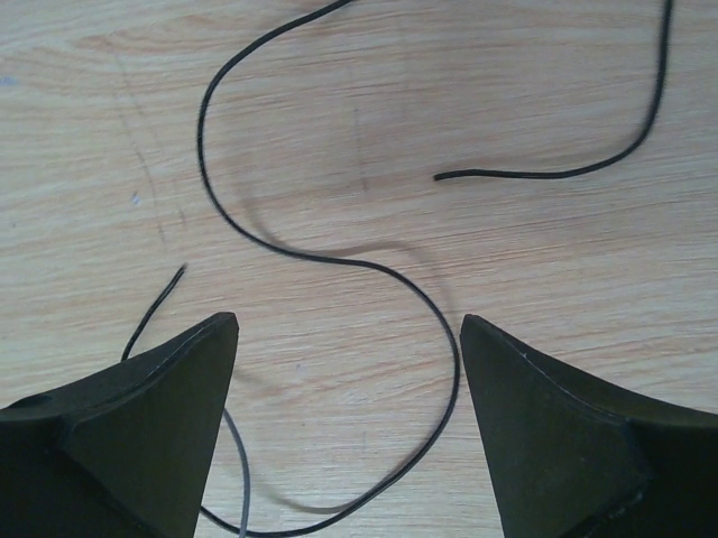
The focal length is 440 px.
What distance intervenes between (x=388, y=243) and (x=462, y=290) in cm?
3.8

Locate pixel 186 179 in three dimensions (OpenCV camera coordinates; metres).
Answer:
(-0.075, -0.041, 0.207)

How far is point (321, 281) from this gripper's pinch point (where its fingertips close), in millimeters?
52

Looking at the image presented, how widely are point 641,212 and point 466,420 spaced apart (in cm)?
11.3

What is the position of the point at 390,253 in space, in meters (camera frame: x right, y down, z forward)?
(0.019, -0.006, 0.192)

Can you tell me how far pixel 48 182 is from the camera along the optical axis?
0.22m

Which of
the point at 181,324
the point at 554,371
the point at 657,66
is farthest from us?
the point at 181,324

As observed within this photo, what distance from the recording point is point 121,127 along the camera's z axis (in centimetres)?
21.1

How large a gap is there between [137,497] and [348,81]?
0.17 m

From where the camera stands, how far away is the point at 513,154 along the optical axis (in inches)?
7.09

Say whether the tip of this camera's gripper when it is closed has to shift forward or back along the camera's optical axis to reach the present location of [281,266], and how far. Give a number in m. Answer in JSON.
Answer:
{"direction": "forward", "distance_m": 0.053}

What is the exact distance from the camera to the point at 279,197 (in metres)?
0.20

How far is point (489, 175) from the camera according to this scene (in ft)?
0.60

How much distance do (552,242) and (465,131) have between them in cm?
5.9

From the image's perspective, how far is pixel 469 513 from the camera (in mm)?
193

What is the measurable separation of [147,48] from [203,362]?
165 mm

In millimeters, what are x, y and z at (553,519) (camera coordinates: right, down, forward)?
(40, 48, 81)

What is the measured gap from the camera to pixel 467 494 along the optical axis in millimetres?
193

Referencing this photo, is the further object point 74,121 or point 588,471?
point 74,121

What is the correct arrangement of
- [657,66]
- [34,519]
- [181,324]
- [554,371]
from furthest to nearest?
[181,324] → [657,66] → [554,371] → [34,519]

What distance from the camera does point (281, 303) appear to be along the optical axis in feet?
0.67

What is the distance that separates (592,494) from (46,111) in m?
0.27

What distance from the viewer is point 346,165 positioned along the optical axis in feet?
0.63

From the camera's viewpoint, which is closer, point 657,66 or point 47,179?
point 657,66

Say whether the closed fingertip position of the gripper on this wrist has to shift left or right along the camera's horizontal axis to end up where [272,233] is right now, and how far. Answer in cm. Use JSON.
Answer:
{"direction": "left", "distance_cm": 2.8}

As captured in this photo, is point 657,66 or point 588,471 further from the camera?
point 657,66

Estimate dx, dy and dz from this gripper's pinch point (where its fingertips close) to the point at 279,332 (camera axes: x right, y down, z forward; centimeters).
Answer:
(-2.5, 1.2, 5.5)
